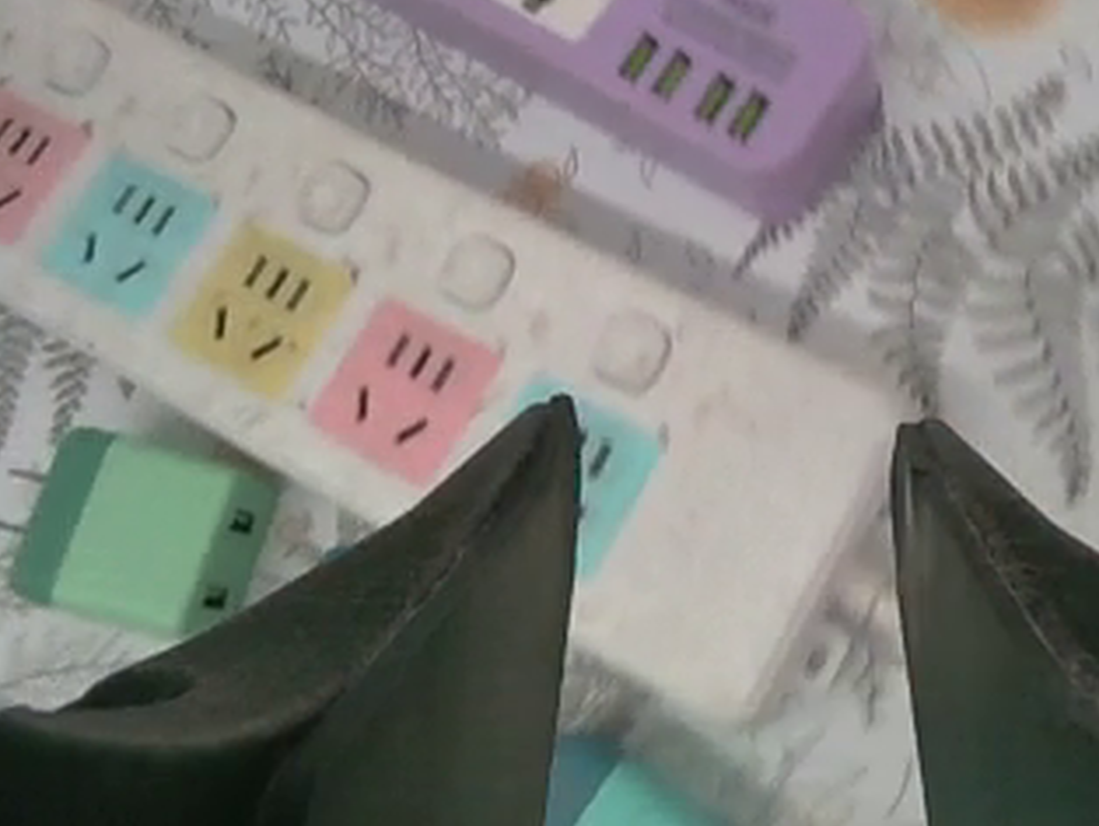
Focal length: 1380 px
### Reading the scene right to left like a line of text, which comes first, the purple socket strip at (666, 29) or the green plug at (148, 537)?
The purple socket strip

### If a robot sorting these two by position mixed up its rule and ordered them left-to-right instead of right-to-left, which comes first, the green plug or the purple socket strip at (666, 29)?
The green plug

